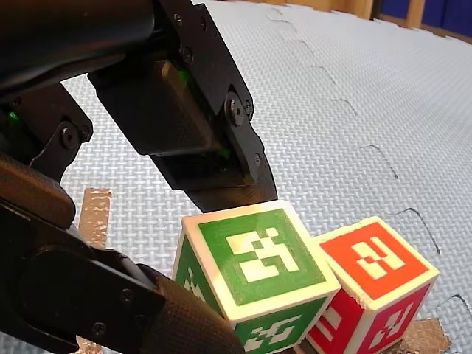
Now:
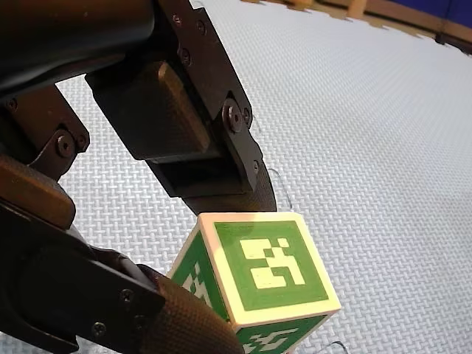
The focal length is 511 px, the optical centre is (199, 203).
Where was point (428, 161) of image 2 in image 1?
out of view
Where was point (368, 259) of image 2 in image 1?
[465, 220]
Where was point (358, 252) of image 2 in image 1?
[456, 214]
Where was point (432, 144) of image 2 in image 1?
out of view
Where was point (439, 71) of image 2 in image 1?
out of view
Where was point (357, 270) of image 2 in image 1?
[457, 228]
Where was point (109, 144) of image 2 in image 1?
hidden
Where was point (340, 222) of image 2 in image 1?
[435, 188]
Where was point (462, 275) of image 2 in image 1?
out of view
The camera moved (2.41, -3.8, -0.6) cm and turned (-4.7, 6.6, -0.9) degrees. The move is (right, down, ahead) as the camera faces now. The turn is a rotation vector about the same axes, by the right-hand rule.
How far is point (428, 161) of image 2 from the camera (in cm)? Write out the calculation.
Same point in image 1: out of view, so can't triangulate
Depth by eye ≈ 33.6 cm
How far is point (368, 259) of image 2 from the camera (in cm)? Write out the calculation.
Same point in image 1: (465, 220)
Lens distortion: too large to triangulate
Depth by eye ≈ 25.0 cm
